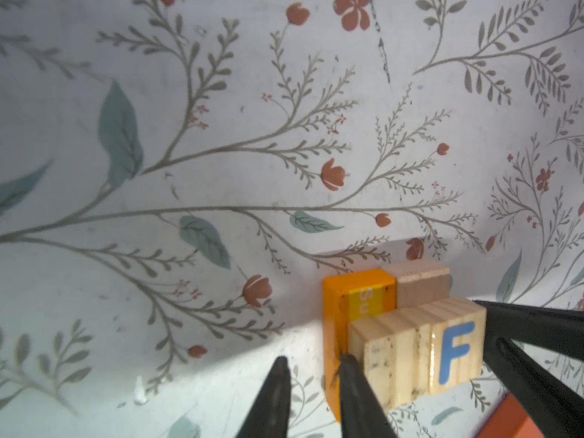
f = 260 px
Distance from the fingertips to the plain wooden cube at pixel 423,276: 5.9 centimetres.
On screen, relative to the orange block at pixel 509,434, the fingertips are higher.
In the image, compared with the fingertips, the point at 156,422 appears lower.
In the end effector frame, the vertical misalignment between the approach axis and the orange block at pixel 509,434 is 9.3 centimetres down.
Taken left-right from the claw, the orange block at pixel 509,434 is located 12.1 centimetres right.
